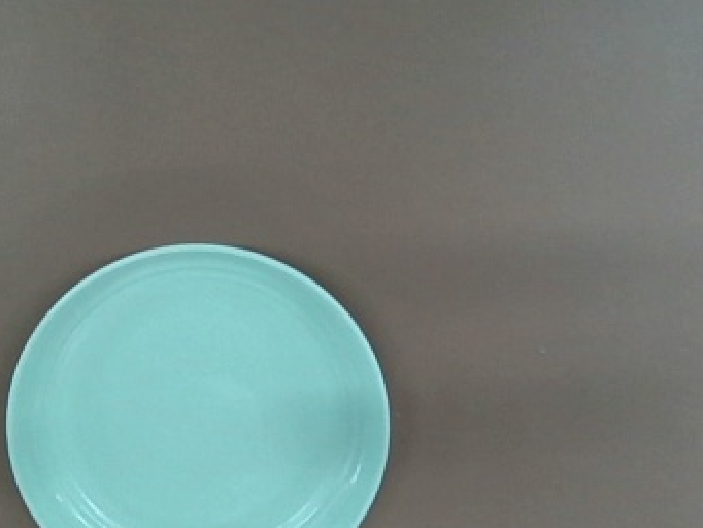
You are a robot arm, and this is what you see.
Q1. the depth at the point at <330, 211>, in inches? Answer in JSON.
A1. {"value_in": 16.6}

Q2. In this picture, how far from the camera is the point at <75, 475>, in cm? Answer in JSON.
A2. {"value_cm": 41.7}

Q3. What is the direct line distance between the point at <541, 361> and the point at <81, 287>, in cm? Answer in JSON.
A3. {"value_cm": 24.8}

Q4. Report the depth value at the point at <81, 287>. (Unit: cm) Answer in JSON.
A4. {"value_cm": 38.4}

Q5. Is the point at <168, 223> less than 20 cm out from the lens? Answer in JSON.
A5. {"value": false}

